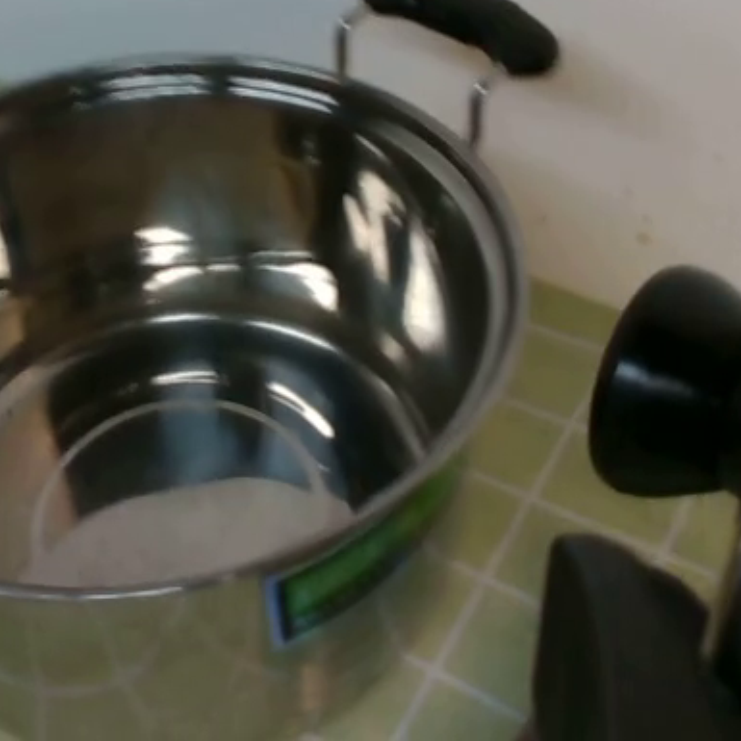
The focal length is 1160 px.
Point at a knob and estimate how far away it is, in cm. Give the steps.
Pixel: (688, 383)
Endpoints: (648, 498), (724, 281)
Apparent span = √((724 − 648)² + (498 − 281)²) = 230 px
True span ≈ 3.6 cm
Distance = focal length × true span ÷ apparent span = 1160 × 3.6 ÷ 230 = 18.2 cm
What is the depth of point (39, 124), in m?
0.45
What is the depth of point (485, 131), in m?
0.48
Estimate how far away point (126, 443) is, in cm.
47.3
